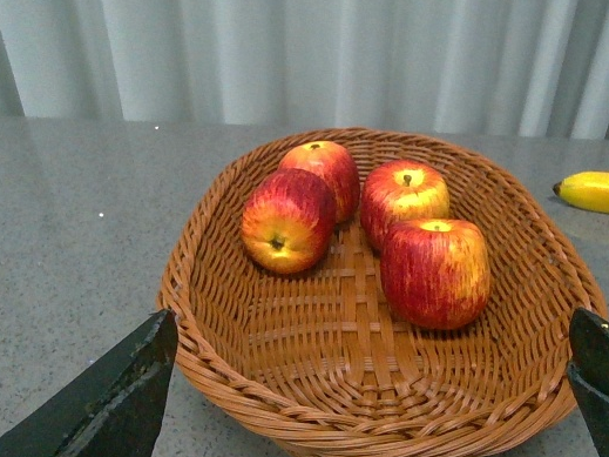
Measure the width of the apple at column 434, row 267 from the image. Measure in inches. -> Roughly 2.5 in
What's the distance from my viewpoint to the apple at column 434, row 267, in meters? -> Roughly 0.261 m
